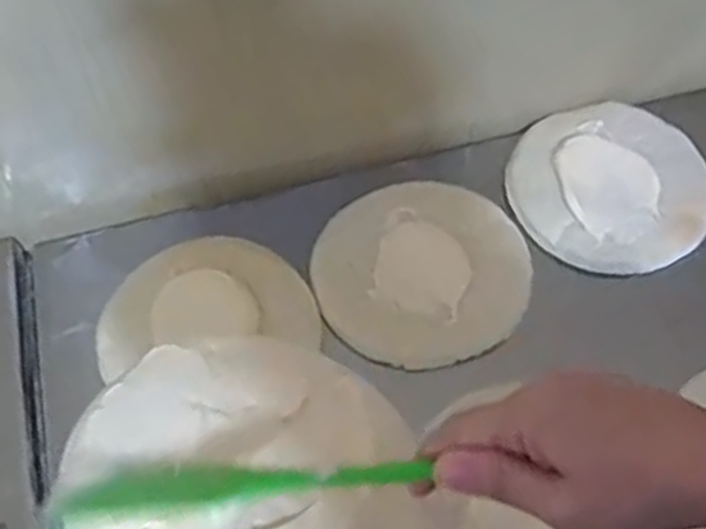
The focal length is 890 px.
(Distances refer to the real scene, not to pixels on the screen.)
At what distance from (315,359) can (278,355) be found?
0.02 metres

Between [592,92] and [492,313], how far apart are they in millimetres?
279

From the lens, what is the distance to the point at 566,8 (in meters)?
0.83

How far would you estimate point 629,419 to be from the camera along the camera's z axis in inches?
13.27

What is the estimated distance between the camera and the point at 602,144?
885mm

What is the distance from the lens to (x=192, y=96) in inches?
32.24

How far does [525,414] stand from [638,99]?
27.13 inches

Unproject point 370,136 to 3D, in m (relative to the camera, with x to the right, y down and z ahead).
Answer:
(0.018, -0.131, 0.920)

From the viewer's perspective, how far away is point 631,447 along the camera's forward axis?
327mm

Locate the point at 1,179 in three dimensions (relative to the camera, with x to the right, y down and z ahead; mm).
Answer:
(-336, -80, 849)

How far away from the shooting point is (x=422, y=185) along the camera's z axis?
0.89 metres

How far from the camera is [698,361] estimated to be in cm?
79.6

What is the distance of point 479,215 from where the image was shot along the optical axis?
857mm

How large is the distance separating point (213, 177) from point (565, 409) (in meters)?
0.62

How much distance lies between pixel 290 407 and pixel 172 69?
438 millimetres

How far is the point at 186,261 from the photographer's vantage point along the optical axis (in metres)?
0.84

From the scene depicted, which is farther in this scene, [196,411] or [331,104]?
[331,104]

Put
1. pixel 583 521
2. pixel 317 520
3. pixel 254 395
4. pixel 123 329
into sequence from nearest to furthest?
pixel 583 521
pixel 317 520
pixel 254 395
pixel 123 329

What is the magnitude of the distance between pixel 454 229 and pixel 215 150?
24.6 cm

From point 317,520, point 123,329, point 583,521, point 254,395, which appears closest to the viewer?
point 583,521

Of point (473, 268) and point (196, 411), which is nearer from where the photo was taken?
point (196, 411)

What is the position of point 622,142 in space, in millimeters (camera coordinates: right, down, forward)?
(265, -119, 881)

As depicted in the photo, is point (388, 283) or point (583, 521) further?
point (388, 283)
